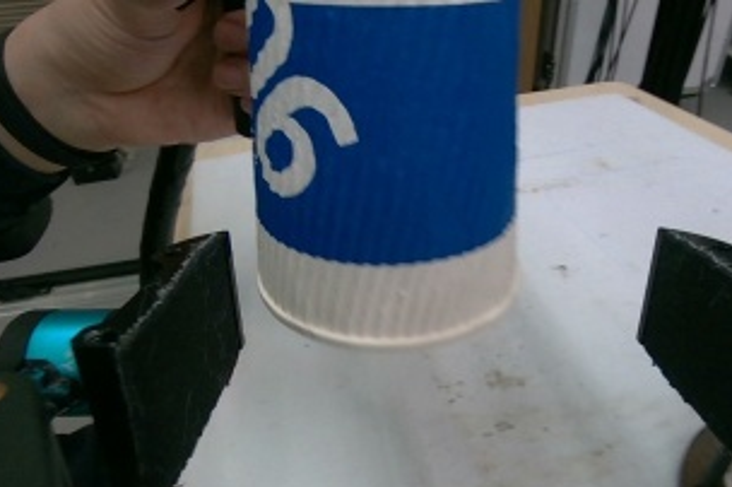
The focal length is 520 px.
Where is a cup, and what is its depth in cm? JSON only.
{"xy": [384, 75], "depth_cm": 10.3}
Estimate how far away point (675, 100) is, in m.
1.349
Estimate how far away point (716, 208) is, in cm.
41.9
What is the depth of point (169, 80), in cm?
22.1
